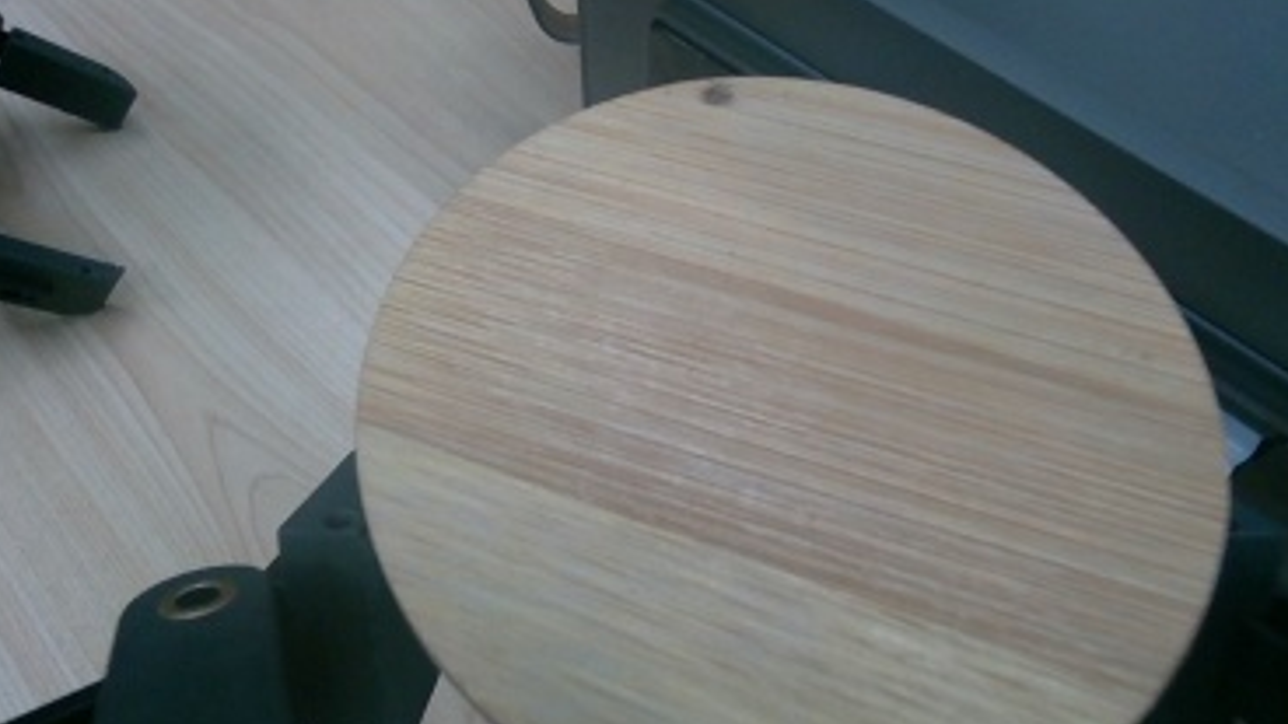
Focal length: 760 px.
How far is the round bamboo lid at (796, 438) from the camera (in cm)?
6.7
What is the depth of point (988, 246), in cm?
7.5
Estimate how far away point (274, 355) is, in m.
0.24
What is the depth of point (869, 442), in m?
0.07
